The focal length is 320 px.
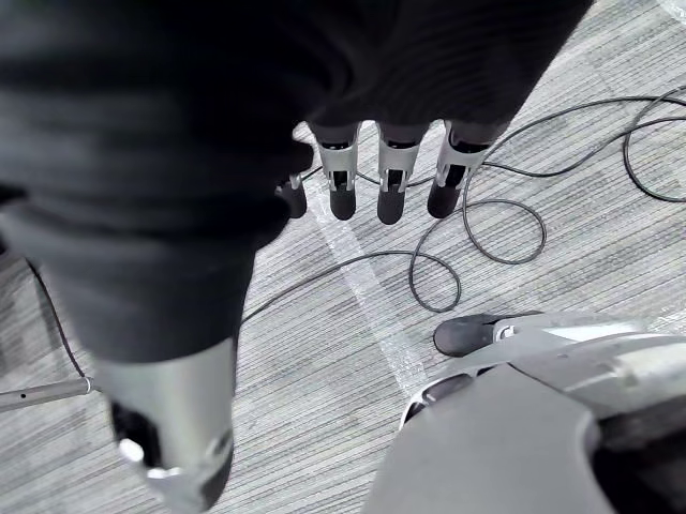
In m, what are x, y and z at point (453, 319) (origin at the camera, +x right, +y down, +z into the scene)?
(0.211, 0.090, 0.573)

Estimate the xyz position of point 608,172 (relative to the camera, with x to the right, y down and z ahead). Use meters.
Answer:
(0.459, -0.161, 0.540)

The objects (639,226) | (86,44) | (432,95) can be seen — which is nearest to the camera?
(86,44)

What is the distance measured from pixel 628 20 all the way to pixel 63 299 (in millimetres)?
873

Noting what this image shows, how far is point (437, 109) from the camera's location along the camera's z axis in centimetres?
8.7

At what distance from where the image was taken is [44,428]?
78.0 centimetres

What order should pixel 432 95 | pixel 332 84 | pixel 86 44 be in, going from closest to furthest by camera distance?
pixel 86 44 < pixel 332 84 < pixel 432 95

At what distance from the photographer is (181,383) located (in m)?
0.062

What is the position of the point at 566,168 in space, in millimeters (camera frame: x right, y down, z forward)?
(399, -173, 557)

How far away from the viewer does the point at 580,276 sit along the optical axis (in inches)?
21.13

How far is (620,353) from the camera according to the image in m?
0.093

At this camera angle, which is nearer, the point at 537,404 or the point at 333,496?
the point at 537,404

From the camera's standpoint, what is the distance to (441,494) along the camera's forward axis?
0.072 metres

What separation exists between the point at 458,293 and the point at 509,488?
1.839ft

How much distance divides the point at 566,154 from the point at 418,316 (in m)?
0.379

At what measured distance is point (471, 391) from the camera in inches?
4.64

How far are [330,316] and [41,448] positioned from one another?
31.52 inches

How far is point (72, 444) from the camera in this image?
29.88 inches

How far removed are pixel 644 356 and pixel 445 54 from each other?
0.310 feet

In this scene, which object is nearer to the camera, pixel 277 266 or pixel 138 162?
pixel 138 162

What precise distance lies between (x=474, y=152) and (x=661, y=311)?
0.599m

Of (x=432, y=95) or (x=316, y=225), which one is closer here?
(x=432, y=95)

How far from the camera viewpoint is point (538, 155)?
0.571m
